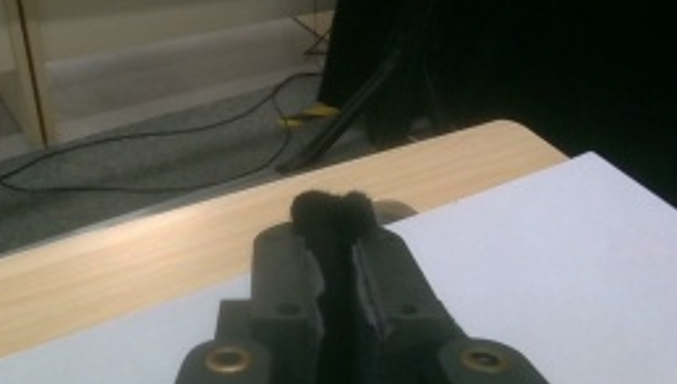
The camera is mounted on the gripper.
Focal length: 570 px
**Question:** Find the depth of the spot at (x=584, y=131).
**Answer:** 133.9 cm

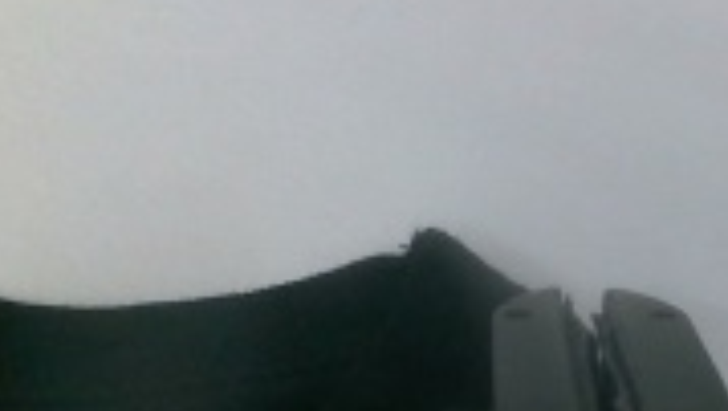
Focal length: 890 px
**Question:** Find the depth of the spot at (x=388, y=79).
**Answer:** 14.9 cm

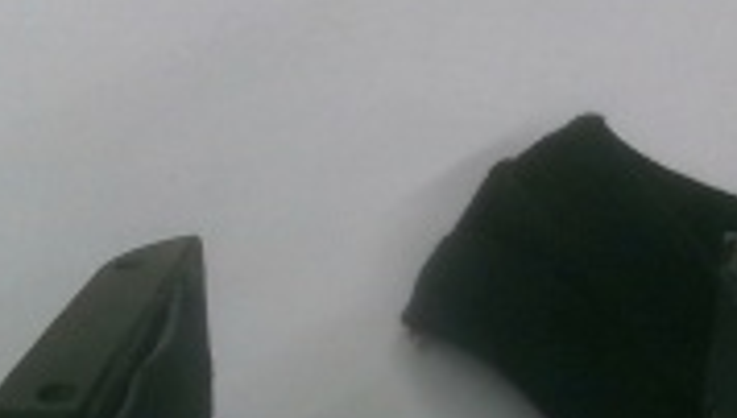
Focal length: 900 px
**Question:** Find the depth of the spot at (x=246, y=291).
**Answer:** 15.6 cm

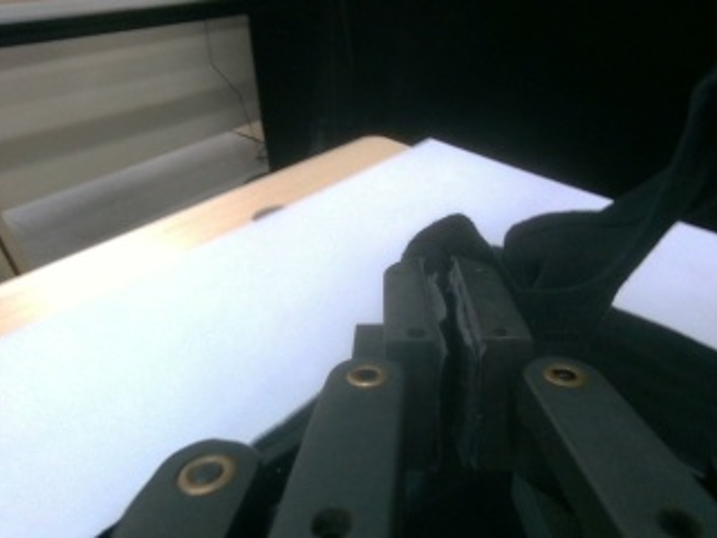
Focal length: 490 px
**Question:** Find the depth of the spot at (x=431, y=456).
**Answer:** 8.3 cm

